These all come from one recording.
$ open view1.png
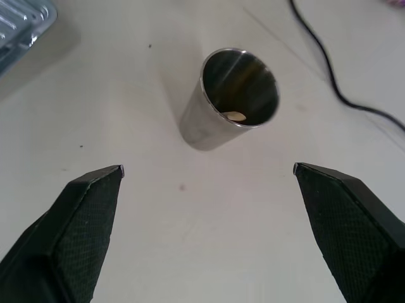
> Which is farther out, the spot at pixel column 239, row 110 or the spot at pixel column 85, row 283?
spot at pixel column 239, row 110
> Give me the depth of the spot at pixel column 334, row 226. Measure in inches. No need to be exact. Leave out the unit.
3
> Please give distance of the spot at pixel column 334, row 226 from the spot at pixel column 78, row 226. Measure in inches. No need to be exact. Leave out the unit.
3
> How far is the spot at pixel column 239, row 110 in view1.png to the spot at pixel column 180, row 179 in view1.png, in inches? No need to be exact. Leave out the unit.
3
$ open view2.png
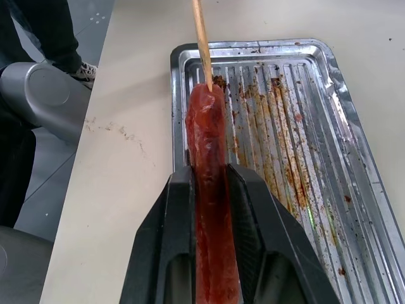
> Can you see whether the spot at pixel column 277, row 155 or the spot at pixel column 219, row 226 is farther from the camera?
spot at pixel column 277, row 155
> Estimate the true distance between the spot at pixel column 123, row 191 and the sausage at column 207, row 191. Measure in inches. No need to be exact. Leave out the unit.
4
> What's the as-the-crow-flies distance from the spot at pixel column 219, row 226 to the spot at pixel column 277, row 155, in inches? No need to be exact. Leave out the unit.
5
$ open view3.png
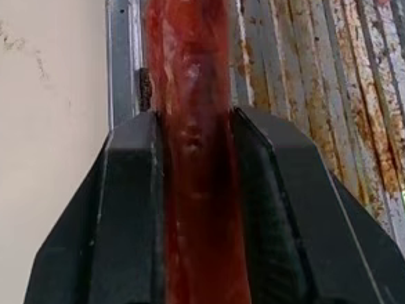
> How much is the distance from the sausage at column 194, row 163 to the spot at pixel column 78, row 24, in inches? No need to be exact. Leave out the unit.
5
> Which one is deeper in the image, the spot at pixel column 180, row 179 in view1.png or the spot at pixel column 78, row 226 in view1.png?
spot at pixel column 180, row 179 in view1.png
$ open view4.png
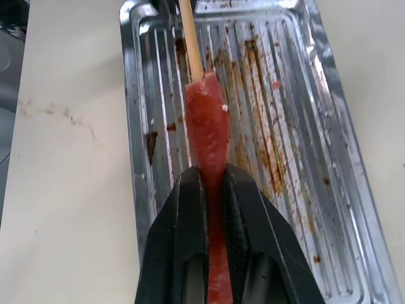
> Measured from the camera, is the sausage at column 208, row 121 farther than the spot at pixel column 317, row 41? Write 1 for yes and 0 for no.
0
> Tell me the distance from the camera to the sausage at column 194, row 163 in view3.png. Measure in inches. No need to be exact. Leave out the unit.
4
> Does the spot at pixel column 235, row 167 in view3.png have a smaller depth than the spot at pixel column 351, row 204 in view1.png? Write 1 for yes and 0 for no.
0
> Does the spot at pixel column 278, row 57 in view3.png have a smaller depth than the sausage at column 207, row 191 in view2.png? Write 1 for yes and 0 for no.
0
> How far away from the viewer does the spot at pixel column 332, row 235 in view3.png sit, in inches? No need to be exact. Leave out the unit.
3
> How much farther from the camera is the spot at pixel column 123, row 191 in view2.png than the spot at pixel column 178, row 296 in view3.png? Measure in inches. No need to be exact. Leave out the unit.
3
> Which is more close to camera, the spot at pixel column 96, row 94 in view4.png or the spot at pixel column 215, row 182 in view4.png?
spot at pixel column 215, row 182 in view4.png
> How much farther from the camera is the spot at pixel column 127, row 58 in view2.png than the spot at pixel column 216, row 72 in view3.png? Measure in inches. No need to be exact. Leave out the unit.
5
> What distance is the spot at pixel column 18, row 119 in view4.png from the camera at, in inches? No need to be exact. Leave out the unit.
6
